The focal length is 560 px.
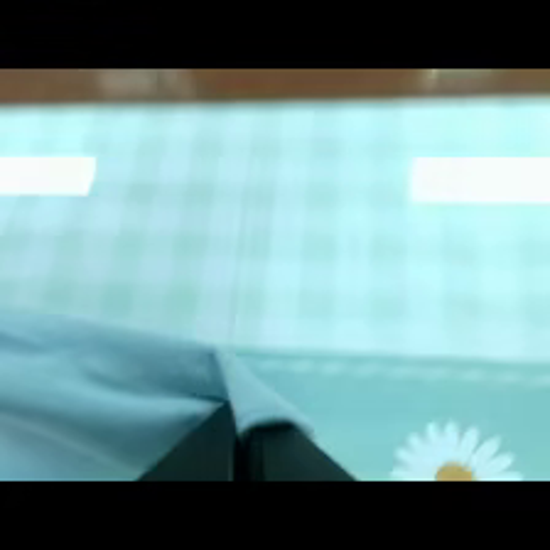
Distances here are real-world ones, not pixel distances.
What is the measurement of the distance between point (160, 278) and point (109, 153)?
227mm

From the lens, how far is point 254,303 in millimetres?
674

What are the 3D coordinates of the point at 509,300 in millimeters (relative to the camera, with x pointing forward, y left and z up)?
(630, -302, 5)

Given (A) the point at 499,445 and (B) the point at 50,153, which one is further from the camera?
(B) the point at 50,153

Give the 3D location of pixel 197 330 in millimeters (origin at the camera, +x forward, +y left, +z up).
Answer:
(667, 49, -29)

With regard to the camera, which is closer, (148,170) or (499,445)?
(499,445)

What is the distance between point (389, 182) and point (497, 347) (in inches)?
9.79

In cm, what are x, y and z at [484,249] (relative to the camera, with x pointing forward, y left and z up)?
(66.3, -28.9, 6.6)

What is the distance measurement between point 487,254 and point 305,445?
0.587 metres

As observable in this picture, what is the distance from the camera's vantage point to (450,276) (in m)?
0.654

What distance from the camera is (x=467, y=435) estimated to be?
1.875 feet

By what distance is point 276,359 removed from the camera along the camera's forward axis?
63.6cm

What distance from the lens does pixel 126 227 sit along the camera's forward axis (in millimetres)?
748

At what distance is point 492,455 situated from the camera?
56.1 centimetres

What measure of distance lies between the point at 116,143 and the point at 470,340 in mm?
544

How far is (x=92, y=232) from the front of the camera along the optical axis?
750mm

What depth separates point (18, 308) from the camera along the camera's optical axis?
2.337 ft

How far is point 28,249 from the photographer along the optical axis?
2.459 feet

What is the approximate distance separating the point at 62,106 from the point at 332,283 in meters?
0.499

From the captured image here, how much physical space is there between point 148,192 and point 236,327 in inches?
9.52
